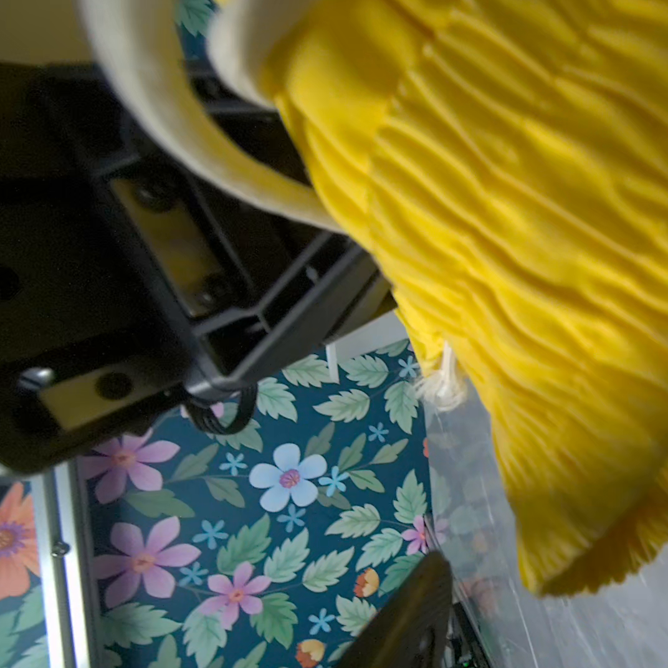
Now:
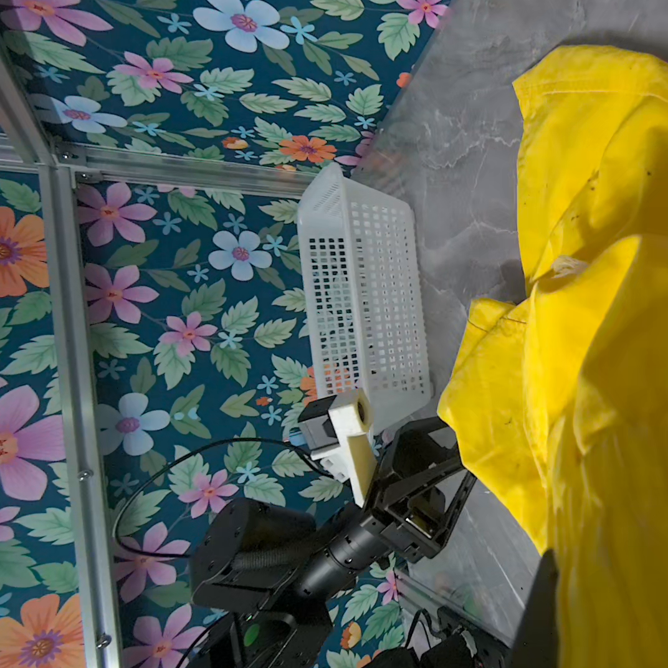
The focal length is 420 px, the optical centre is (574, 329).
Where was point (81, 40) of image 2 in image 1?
out of view
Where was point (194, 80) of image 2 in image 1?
out of view
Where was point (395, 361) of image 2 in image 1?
hidden
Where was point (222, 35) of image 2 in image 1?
out of view
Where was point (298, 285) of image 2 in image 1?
hidden
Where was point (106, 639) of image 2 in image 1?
[65, 546]
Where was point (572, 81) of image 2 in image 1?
out of view
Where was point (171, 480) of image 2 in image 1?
hidden
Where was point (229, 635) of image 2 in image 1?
out of view
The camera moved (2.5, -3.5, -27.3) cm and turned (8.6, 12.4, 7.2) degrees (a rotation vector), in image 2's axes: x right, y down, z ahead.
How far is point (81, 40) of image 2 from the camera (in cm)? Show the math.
In image 1: out of view, so can't triangulate
Depth by eye ≈ 47.5 cm
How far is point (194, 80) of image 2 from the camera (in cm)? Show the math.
In image 1: out of view, so can't triangulate
Depth by eye ≈ 55.6 cm
